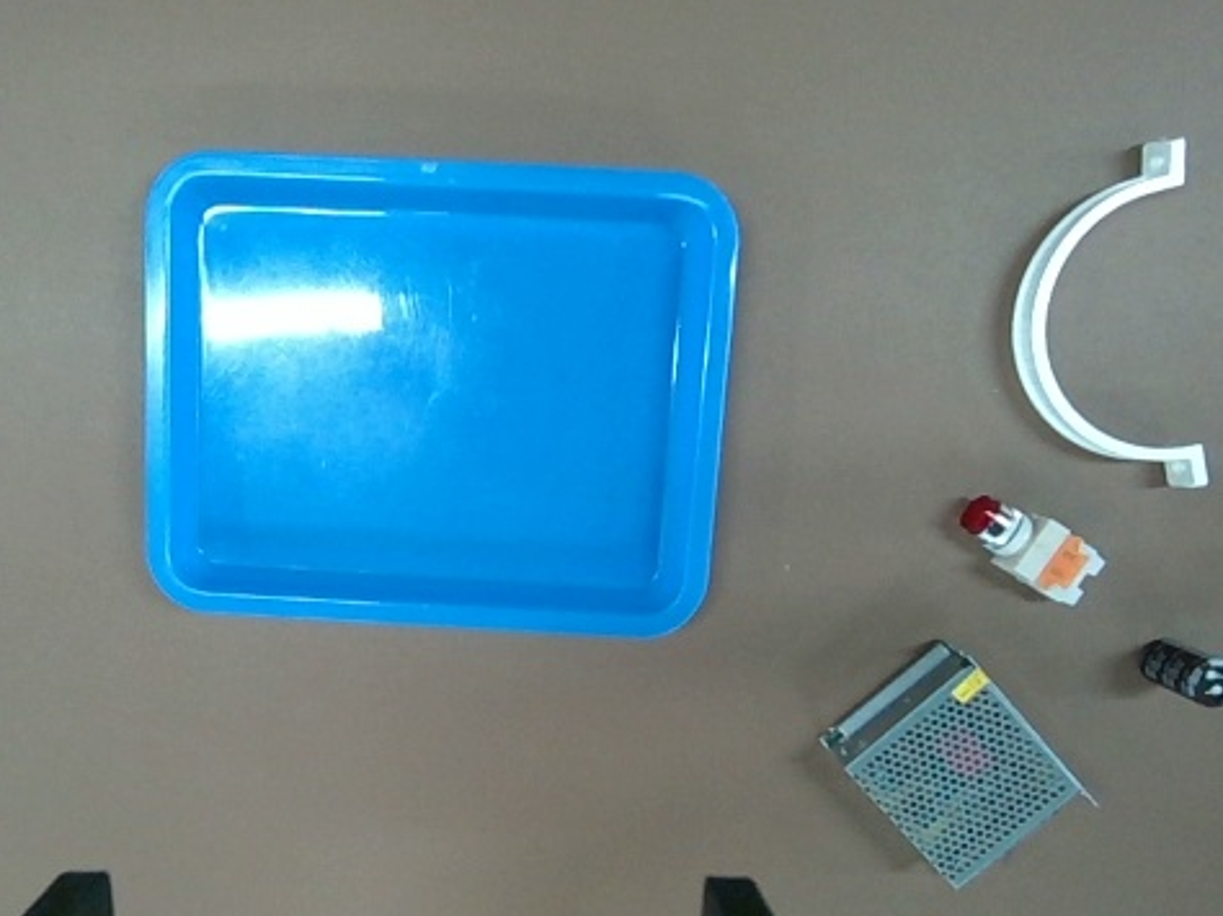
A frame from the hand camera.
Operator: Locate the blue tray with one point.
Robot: x=442, y=390
